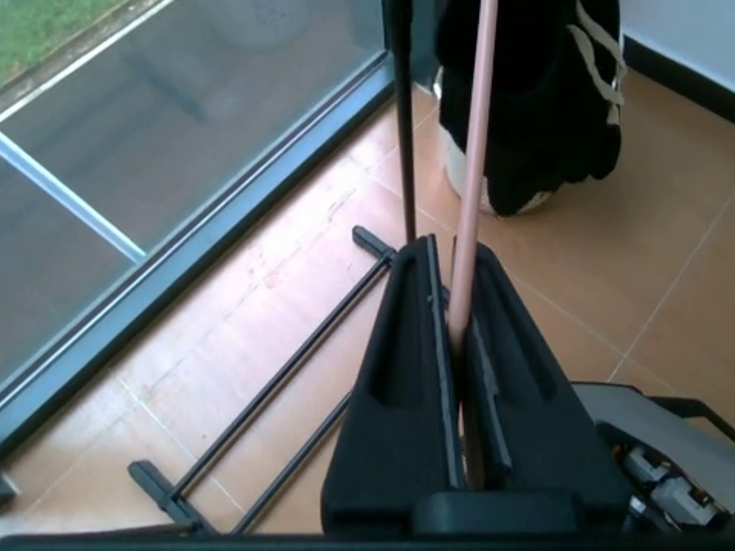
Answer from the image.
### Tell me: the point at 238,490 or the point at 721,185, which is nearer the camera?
the point at 238,490

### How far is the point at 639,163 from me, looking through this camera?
around 4.5 ft

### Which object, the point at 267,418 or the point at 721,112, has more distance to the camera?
the point at 721,112

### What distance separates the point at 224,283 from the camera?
around 4.3 ft

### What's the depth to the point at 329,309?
around 4.1 ft

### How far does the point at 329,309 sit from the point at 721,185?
around 3.7 ft

